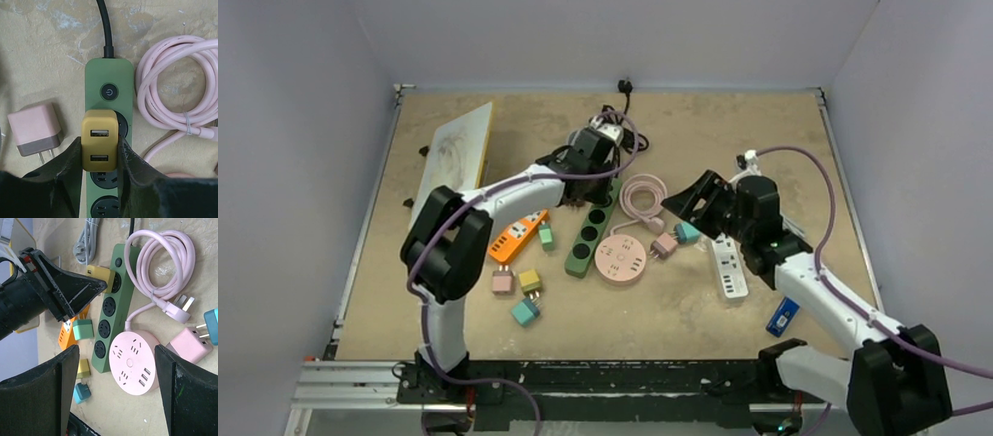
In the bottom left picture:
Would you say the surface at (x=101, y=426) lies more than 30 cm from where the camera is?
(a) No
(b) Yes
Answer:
b
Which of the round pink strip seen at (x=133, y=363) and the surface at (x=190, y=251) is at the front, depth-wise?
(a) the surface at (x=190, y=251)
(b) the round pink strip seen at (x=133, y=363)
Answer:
a
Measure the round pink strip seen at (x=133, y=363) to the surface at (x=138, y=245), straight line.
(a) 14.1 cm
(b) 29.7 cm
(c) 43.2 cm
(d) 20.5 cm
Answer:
d
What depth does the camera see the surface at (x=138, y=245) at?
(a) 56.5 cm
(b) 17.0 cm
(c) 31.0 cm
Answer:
c
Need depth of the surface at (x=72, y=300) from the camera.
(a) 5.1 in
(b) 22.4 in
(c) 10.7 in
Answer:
c
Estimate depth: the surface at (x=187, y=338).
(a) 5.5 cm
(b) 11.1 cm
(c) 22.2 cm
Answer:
c
